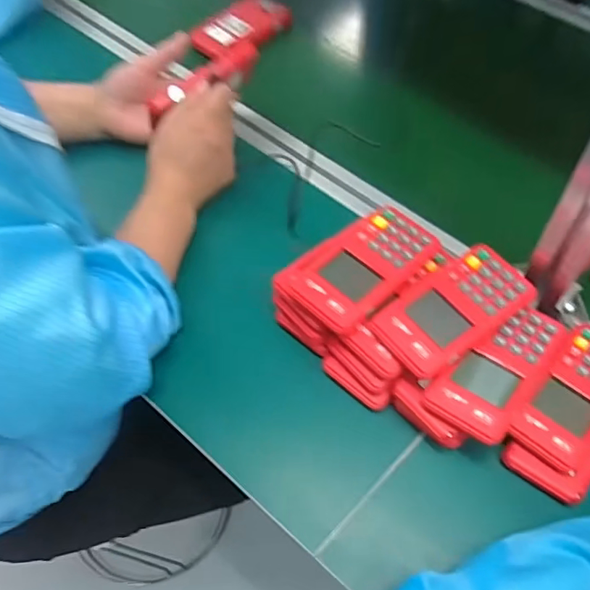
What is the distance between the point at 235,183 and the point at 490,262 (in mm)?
290

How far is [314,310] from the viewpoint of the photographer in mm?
435

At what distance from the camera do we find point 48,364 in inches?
14.23

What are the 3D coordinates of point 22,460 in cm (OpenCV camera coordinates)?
(-27.0, 17.1, 49.9)

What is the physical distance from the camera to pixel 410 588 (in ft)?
1.005

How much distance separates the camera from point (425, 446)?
0.412 m

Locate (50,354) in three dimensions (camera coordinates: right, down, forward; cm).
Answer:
(-16.6, 4.7, 35.9)

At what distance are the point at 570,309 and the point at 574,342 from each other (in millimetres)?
37

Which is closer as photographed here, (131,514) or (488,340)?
(488,340)

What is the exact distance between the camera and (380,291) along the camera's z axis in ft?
1.434

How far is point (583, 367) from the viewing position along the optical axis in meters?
0.408

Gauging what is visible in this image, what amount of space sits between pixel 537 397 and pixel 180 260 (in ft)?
1.181

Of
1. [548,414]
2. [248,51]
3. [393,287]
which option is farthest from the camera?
[248,51]

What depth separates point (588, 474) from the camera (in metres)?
0.364

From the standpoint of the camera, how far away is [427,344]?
0.398 metres

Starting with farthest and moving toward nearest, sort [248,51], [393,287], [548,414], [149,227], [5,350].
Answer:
[248,51] → [149,227] → [393,287] → [548,414] → [5,350]

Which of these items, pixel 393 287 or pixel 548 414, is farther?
pixel 393 287

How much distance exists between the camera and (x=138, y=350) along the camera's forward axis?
1.415ft

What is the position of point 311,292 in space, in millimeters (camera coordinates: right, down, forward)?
(16, 5, 440)

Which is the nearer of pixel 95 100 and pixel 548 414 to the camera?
pixel 548 414

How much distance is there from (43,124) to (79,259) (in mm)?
152

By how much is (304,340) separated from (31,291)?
0.222m

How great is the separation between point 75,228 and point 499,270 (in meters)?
0.372
